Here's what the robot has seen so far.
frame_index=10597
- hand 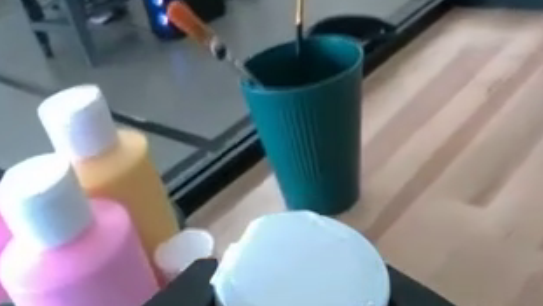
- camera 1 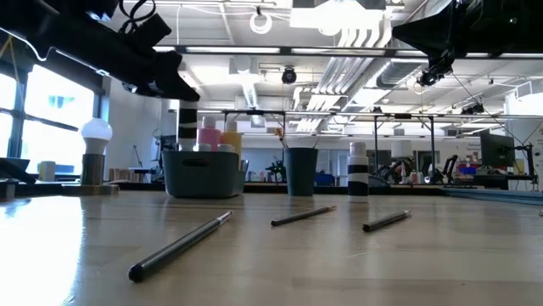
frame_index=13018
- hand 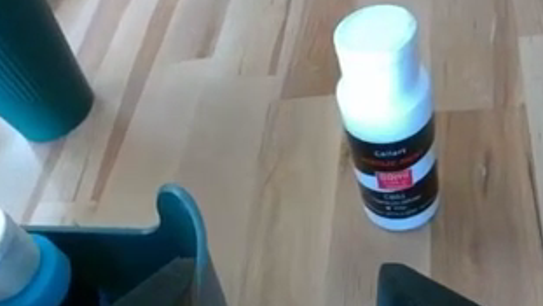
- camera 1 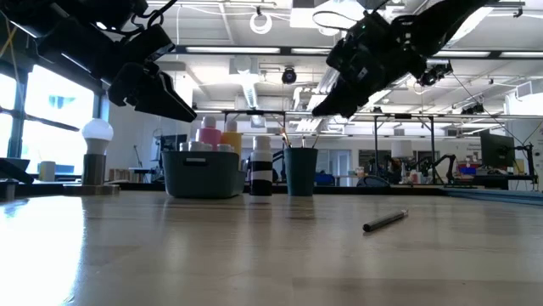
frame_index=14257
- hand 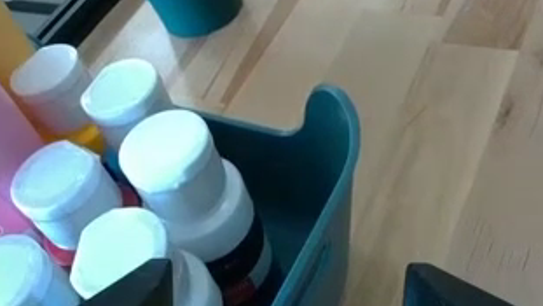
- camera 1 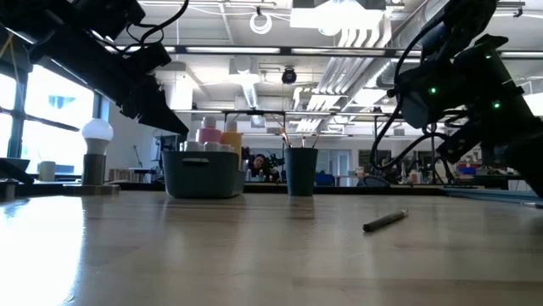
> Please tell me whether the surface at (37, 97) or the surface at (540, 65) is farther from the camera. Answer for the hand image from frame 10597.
That would be the surface at (37, 97).
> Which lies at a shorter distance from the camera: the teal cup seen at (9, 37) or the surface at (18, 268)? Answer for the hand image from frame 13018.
The surface at (18, 268) is closer to the camera.
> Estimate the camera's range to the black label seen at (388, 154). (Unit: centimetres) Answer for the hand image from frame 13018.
Depth: 21.3 cm.
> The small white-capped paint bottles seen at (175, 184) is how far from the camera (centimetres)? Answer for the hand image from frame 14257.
That's 15.3 cm.
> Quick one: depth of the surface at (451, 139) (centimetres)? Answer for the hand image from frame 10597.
It's 45.4 cm away.
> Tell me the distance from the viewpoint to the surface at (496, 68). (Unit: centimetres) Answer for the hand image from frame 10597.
Maybe 53.9 cm.
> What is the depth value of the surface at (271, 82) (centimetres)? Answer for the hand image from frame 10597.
Around 39.9 cm.
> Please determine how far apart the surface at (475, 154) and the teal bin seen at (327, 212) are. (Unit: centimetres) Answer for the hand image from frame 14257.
That's roughly 12.7 cm.
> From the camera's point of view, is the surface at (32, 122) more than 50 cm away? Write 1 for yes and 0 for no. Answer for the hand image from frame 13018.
0
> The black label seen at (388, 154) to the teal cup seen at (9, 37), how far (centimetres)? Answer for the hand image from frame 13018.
It comes to 21.5 cm.
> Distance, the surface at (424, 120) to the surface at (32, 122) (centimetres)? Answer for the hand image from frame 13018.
~25.0 cm
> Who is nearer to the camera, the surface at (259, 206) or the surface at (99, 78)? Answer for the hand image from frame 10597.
It's the surface at (259, 206).
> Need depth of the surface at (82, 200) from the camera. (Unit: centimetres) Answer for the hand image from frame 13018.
Estimated at 32.2 cm.
